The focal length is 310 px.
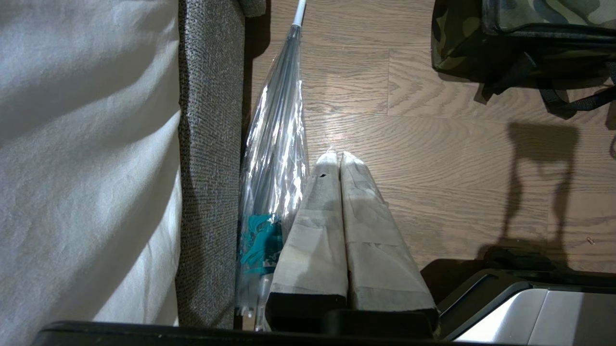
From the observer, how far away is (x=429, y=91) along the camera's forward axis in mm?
600

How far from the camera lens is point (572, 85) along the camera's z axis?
588 millimetres

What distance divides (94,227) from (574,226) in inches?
29.76

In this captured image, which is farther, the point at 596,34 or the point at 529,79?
the point at 529,79

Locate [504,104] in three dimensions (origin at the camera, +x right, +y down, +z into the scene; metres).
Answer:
(0.377, -0.143, 0.595)

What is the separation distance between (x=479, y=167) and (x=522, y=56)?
20.6 centimetres

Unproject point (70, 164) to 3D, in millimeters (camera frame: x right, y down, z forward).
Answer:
(-120, -7, 157)

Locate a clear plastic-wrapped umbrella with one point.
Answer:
[276, 159]

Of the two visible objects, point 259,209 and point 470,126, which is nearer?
point 259,209

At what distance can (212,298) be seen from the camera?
1.203 ft

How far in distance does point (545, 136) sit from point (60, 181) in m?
0.73

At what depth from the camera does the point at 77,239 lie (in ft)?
0.51

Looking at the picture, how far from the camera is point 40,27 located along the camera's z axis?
0.440ft

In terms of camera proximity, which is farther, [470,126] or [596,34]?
[470,126]

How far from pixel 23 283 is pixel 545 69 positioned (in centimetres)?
70.4

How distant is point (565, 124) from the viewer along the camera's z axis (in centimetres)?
59.2

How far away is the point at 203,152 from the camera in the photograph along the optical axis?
0.32 m

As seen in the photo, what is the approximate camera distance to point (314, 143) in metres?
0.61
